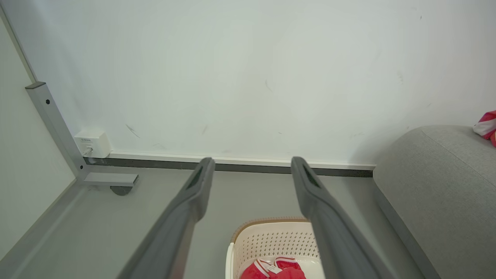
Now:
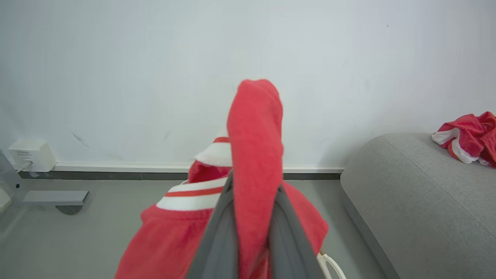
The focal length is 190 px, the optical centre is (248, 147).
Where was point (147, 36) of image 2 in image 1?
[193, 38]
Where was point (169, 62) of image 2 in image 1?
[210, 60]
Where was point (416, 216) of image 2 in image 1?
[454, 206]
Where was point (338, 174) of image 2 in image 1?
[370, 171]
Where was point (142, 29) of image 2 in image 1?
[189, 32]
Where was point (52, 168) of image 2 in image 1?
[108, 155]
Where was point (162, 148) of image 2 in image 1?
[200, 140]
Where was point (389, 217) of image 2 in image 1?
[425, 210]
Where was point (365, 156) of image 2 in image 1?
[400, 149]
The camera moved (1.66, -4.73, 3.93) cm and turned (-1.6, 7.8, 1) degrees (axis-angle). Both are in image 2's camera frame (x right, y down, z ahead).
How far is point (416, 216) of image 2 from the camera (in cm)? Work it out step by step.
In image 1: (454, 206)
Lens distortion: too large to triangulate
Estimated depth: about 42.7 cm
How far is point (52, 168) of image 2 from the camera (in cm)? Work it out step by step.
In image 1: (108, 155)
Lens distortion: too large to triangulate
Estimated depth: about 60.7 cm
